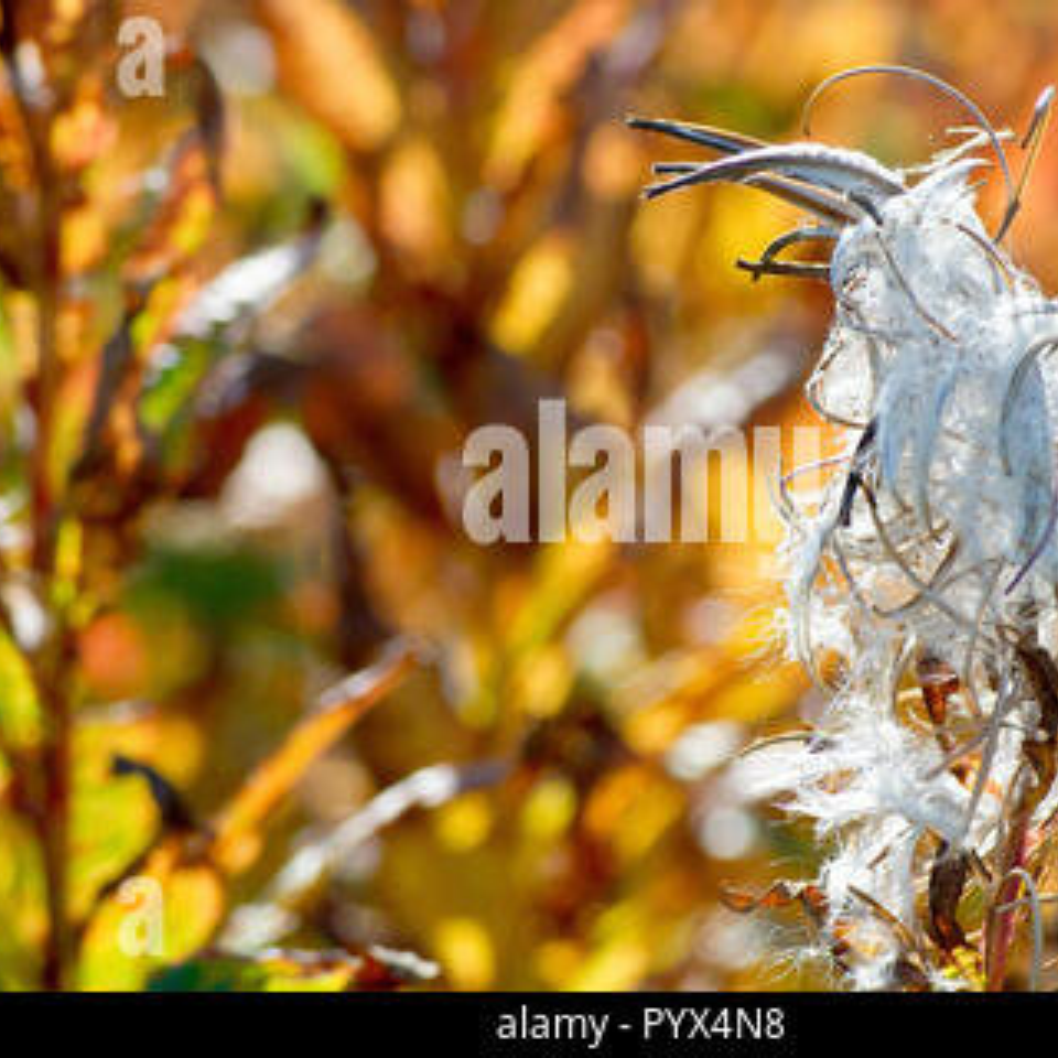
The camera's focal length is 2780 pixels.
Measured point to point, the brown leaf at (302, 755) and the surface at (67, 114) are 13.7 cm apart.
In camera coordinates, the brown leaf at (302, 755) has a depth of 56.5 cm.
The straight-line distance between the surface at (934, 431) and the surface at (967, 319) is 1.8 cm.
